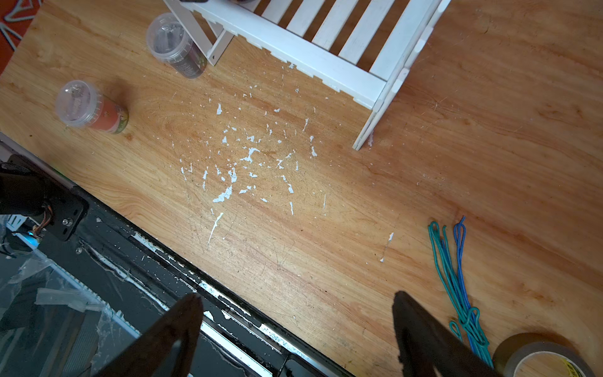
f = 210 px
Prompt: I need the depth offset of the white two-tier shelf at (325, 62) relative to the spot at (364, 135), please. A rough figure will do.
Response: -70mm.

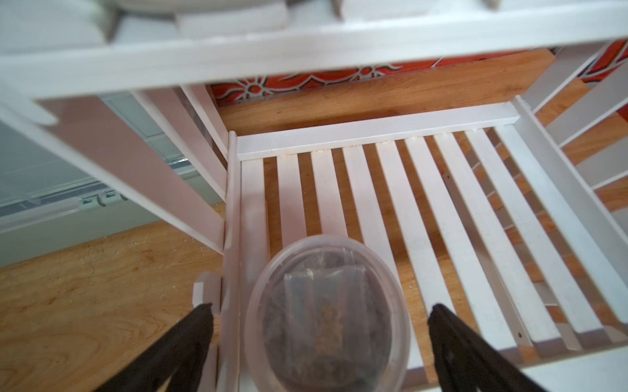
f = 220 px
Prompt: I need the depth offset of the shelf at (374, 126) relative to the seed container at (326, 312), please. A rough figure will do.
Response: 118mm.

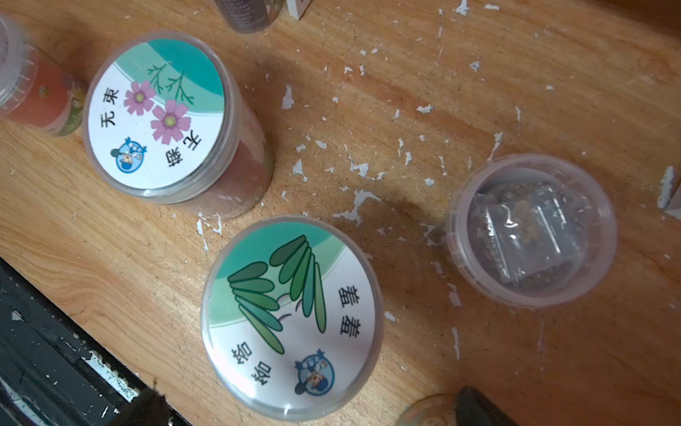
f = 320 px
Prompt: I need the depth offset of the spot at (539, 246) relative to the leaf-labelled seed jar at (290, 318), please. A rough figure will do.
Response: 26mm.

